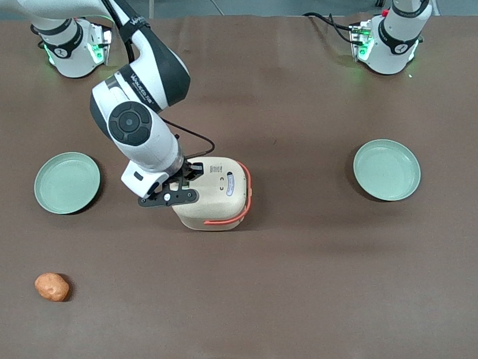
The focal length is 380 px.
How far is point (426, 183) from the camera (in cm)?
113.6
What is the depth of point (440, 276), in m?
1.041
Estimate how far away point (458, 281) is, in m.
1.036
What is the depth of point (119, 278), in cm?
105.9
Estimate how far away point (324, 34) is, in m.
1.344
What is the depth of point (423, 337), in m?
0.987
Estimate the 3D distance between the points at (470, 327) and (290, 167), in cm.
63.7
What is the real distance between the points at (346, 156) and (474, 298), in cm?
51.3
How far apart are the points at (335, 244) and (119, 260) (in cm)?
61.5
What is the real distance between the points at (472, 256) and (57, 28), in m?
1.351
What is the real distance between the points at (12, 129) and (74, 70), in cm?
27.5
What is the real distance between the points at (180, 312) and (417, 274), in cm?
65.5
